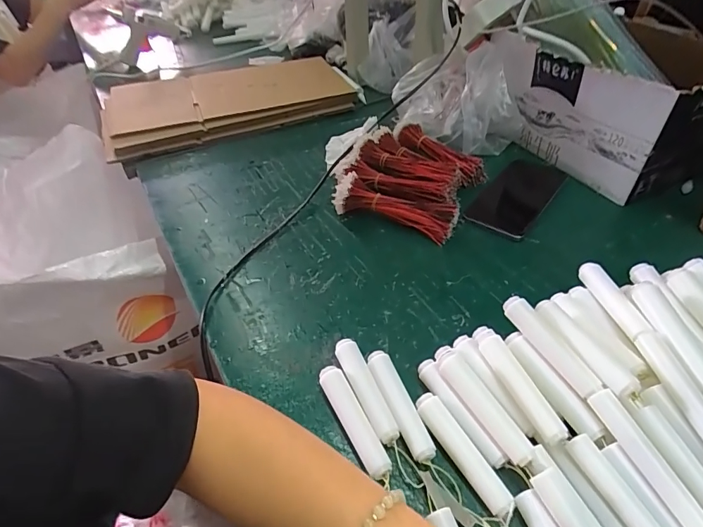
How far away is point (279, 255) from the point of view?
0.47 m

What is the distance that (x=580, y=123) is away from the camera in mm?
495

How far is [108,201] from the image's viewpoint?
777 mm

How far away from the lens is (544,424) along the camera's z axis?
285 mm

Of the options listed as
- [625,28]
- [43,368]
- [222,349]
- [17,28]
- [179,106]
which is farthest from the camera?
[17,28]

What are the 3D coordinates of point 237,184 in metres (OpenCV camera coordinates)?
(-0.155, -0.107, 0.578)

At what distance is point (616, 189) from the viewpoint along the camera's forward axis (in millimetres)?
492

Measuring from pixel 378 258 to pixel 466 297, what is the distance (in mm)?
101

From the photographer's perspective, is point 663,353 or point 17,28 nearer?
point 663,353

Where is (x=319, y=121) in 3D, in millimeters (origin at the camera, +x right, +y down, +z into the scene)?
(-51, -226, 675)

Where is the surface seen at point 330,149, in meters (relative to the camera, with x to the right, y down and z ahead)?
(-0.031, -0.163, 0.606)

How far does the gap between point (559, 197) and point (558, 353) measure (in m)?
0.26

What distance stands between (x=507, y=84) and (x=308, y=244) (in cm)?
32.0

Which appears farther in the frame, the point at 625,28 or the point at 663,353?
the point at 625,28

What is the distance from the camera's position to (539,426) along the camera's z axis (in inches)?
11.32

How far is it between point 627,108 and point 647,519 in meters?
0.39

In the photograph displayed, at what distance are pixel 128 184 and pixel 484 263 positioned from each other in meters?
0.65

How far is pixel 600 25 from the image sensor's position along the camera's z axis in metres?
0.54

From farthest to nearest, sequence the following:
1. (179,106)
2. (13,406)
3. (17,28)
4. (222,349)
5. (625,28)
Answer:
1. (17,28)
2. (179,106)
3. (625,28)
4. (222,349)
5. (13,406)

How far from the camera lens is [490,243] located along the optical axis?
46.0cm

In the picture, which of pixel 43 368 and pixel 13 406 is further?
pixel 43 368

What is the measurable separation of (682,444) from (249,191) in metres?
0.50

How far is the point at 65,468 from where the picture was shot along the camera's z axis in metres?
0.19
